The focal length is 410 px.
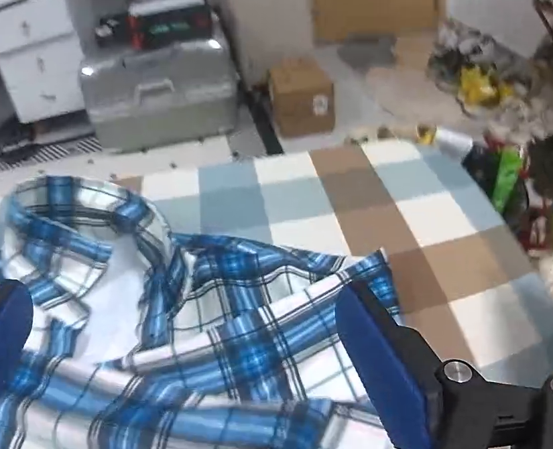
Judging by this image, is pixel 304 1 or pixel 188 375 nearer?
pixel 188 375

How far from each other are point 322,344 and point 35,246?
0.824 ft

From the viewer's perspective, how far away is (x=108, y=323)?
0.295m

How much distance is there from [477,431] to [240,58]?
1454 mm

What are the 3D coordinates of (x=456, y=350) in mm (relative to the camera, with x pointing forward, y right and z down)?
(280, 138, 96)

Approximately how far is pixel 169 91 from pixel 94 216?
0.900 meters

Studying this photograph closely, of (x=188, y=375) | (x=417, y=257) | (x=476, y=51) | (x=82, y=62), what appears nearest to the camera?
(x=188, y=375)

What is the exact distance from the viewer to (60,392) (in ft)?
0.701

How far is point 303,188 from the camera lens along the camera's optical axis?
0.408 m

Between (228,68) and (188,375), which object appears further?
(228,68)

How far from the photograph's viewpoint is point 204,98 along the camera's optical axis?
1164 millimetres

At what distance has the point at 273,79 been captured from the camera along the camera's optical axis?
3.995 ft

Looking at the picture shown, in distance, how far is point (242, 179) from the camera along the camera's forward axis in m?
0.418

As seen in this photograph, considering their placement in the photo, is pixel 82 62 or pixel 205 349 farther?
pixel 82 62

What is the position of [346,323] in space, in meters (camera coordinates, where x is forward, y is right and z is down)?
(0.111, 0.020, 0.027)

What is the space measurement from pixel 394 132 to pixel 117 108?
2.841ft

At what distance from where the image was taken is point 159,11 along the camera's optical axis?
1.012 metres

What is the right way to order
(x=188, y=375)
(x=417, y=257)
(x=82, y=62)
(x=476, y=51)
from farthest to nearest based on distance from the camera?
(x=476, y=51) > (x=82, y=62) > (x=417, y=257) > (x=188, y=375)

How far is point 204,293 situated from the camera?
1.019 ft

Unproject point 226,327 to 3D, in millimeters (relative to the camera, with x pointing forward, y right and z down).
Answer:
(269, -31, 69)

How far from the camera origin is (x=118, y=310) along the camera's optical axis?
11.89 inches

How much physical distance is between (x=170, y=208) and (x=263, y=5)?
3.799 feet

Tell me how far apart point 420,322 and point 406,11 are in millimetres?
2071
